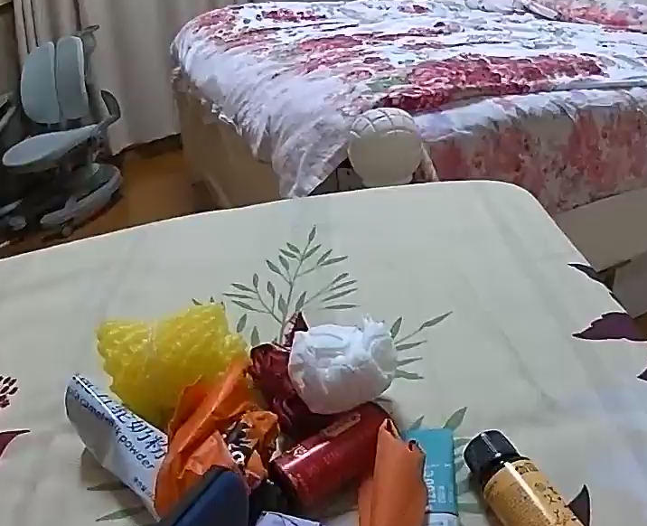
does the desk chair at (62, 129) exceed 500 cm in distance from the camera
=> no
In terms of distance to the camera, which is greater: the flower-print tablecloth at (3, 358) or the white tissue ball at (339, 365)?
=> the flower-print tablecloth
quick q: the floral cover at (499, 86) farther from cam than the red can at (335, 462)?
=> yes
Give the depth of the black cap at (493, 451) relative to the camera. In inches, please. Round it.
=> 8 in
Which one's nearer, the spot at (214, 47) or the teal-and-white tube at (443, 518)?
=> the teal-and-white tube at (443, 518)
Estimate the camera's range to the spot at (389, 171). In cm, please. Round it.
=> 67 cm
